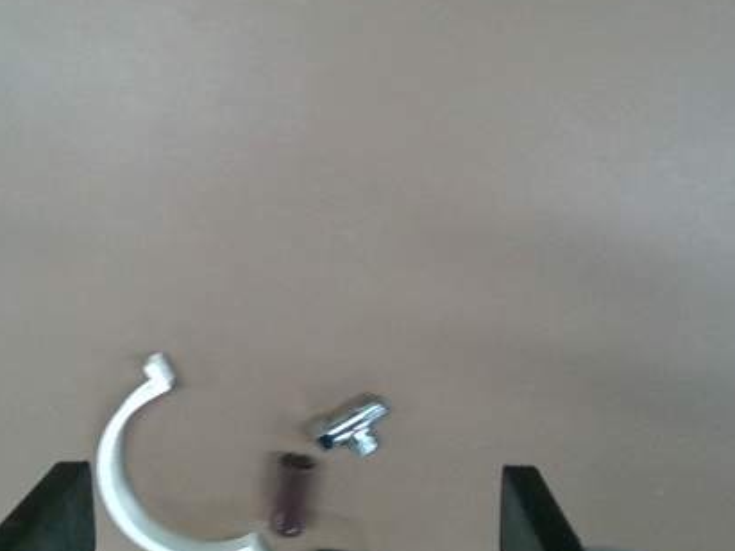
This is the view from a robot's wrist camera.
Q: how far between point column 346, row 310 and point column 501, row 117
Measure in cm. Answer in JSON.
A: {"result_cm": 19.6}
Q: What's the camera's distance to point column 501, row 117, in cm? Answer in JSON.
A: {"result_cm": 54.0}
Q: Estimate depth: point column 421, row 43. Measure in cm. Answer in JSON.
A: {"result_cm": 52.8}
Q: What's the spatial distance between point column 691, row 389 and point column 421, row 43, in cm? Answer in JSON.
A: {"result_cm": 35.8}
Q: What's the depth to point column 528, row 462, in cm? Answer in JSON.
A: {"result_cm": 59.2}
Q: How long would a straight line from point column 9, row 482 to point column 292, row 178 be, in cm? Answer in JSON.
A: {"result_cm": 35.2}
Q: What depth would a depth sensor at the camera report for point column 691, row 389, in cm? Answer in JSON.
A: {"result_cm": 58.5}
